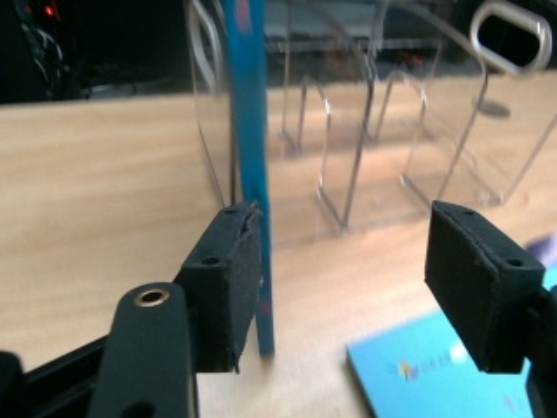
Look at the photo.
Prompt: What's the distance to the spot at pixel [350, 60] from the camera position?
Response: The spot at pixel [350, 60] lies at roughly 0.220 m from the camera.

Prompt: depth of the spot at pixel [348, 105]
Response: From where the picture was taken, the spot at pixel [348, 105] is about 0.234 m away.

Prompt: Could you estimate how far the spot at pixel [26, 54] is from the camera?
Response: As far as I can tell, the spot at pixel [26, 54] is 1.189 m from the camera.

Prompt: What's the depth to the spot at pixel [465, 333]?
Response: Measured from the camera, the spot at pixel [465, 333] is 0.079 m away.

